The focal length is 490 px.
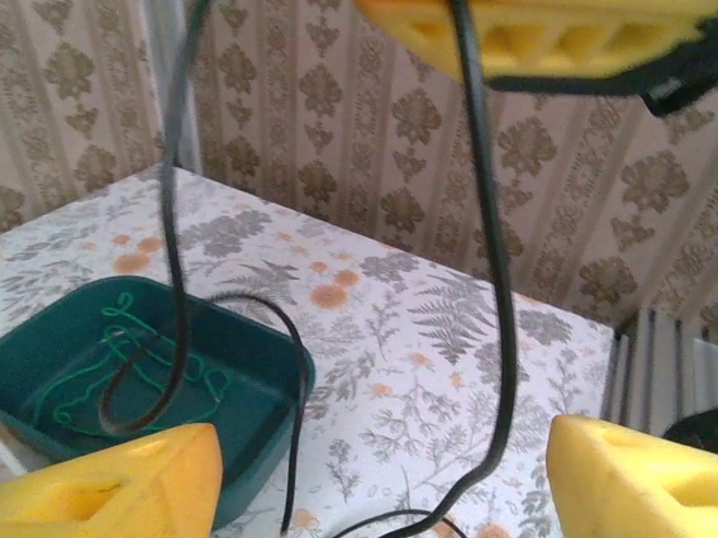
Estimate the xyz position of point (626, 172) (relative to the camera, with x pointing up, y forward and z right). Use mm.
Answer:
(105, 523, 290)

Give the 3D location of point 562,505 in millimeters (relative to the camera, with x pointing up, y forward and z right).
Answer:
(-43, 87, 37)

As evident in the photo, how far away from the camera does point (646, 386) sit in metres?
0.497

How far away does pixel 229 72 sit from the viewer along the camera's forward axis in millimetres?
717

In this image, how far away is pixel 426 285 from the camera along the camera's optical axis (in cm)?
59.8

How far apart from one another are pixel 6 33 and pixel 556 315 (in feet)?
2.309

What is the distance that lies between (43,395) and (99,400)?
0.043 m

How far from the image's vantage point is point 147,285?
18.31 inches

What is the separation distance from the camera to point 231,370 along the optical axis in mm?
463

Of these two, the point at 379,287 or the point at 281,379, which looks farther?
the point at 379,287

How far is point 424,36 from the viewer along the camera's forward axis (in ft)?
0.263

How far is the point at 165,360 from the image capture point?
469mm

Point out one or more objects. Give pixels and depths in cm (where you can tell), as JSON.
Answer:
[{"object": "green cable", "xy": [88, 391]}, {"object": "green tray", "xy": [250, 352], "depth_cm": 44.6}, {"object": "black cable", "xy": [495, 241]}]

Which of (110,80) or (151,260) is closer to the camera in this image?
(151,260)

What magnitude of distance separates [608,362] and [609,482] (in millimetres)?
509

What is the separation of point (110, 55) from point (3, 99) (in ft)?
0.502

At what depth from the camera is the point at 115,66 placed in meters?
0.687

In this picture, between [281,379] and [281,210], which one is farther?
[281,210]
